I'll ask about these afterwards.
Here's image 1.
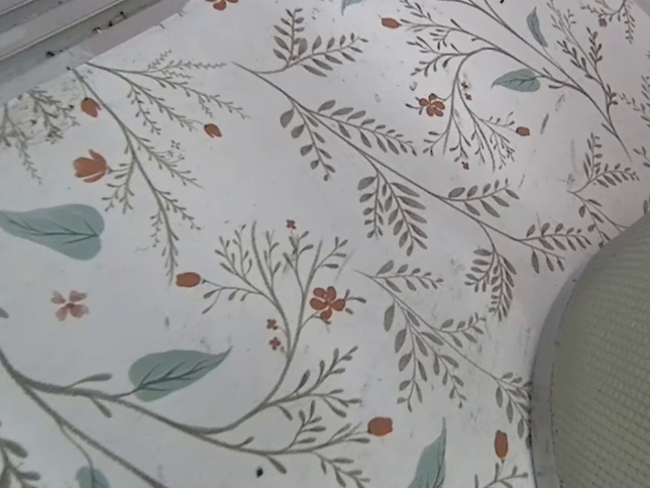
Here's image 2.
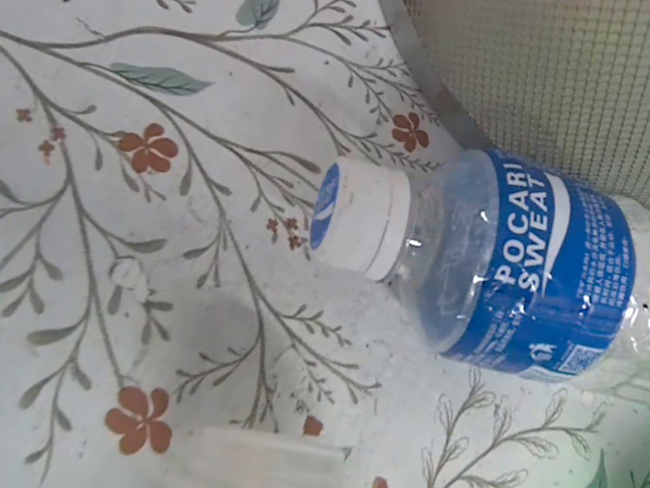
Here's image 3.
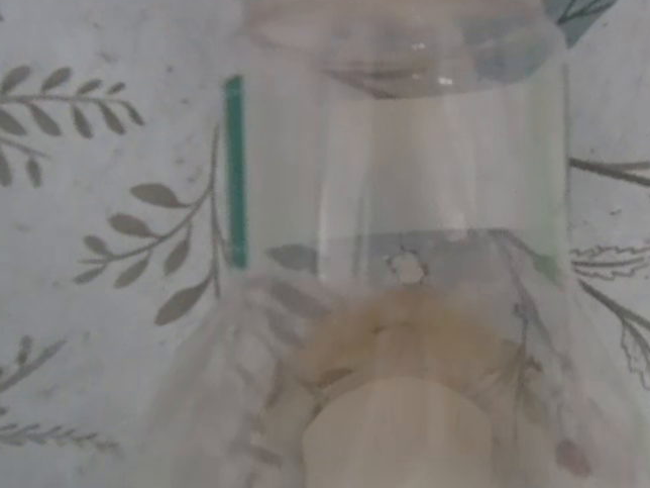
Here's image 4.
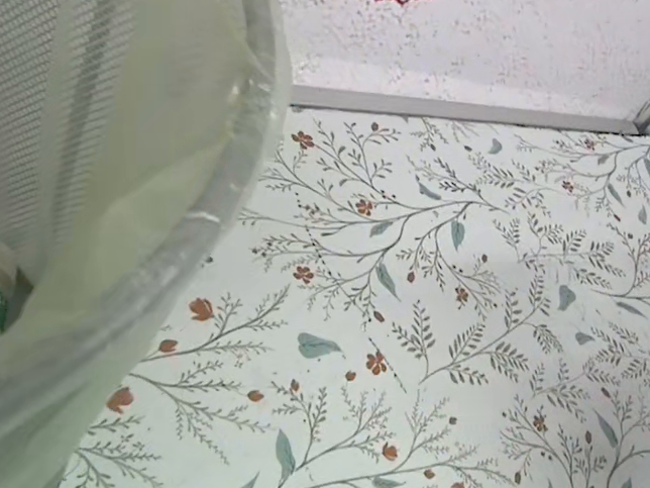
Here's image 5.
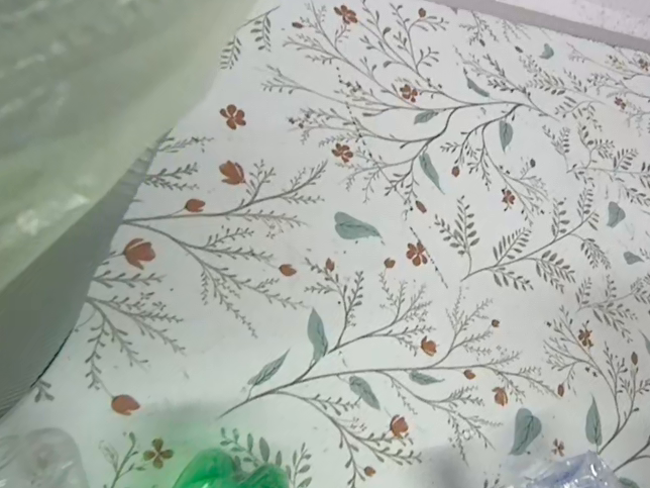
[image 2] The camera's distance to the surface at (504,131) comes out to 0.227m.
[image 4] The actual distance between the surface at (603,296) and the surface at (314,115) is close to 0.305m.
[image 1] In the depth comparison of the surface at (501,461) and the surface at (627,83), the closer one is the surface at (501,461).
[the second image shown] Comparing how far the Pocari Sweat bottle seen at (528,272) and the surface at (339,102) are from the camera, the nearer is the Pocari Sweat bottle seen at (528,272).
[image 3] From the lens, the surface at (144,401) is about 0.116m away.
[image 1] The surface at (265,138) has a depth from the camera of 0.293m.
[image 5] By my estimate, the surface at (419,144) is 0.479m from the camera.
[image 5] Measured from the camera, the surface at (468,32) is 0.561m away.
